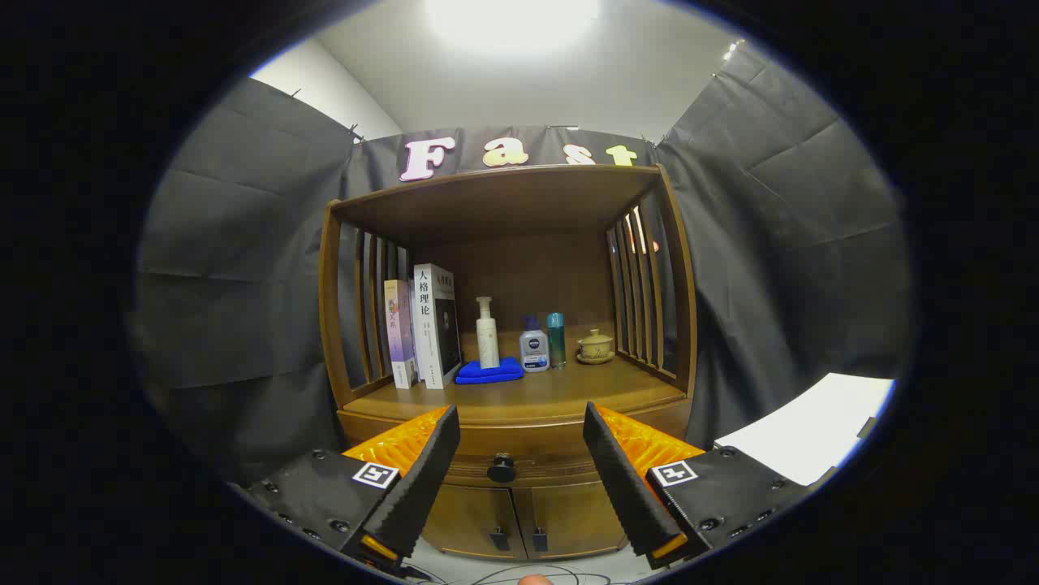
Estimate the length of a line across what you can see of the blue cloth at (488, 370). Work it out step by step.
Actual size: about 12.6 cm
Opposite edges: (456, 374), (520, 367)
Apparent size = sqrt((520 - 456)^2 + (374 - 367)^2) = 64 px
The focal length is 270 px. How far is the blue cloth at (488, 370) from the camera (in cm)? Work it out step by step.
Depth = focal length * actual size / apparent size = 270 * 12.6 / 64 = 53.2 cm
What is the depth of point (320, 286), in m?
0.324
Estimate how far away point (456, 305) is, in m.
0.659
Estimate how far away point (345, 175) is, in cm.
105.0
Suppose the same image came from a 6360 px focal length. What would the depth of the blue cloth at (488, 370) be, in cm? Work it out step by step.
Depth = focal length * actual size / apparent size = 6360 * 12.6 / 64 = 1252.1 cm
